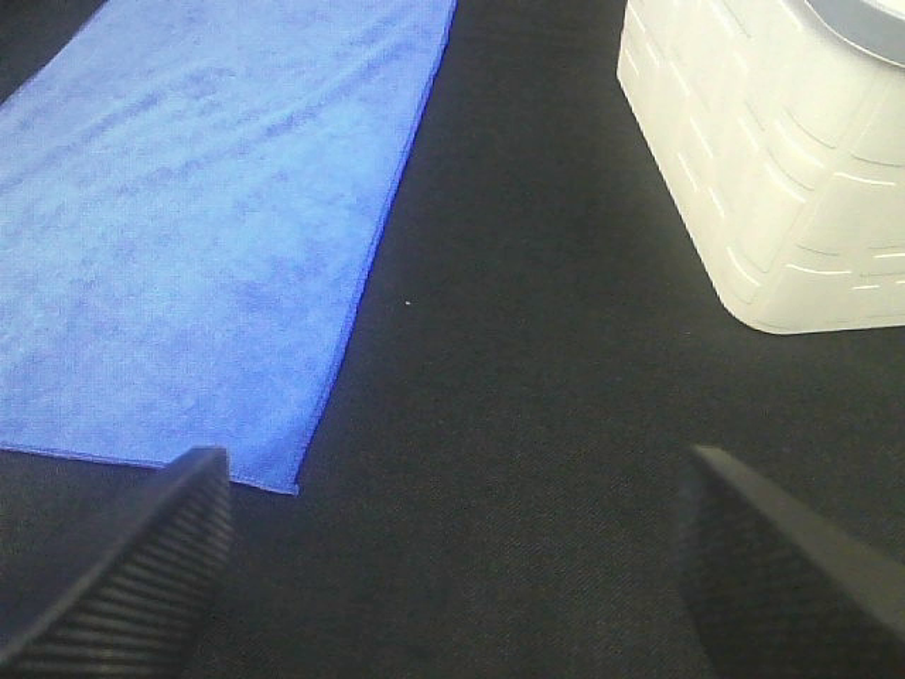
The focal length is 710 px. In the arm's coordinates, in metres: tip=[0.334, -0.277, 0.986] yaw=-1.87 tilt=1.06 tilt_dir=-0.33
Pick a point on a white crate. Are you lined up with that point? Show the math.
White crate: at (768, 102)
Where the gripper would land if lowered vertically: below the image
Gap right in the image ≈ 0.175 m
Gap up in the image ≈ 0.267 m
Image right, in the arm's axes = (cos(yaw), sin(yaw)) = (cos(-1.87), sin(-1.87)) = (-0.295, -0.956)
Image up, in the arm's axes = (-sin(yaw), cos(yaw)) = (0.956, -0.295)
Move = gap right × image right + gap up × image up = 0.175 × (-0.295, -0.956) + 0.267 × (0.956, -0.295) = (0.204, -0.246) m
Goal = tip + move = (0.334, -0.277) + (0.204, -0.246) = (0.538, -0.523) m
Distance to move = √(0.204² + (-0.246)²) = 0.320 m
Lined up (within 0.02 m)? 0.320 ≥ 0.02, so no
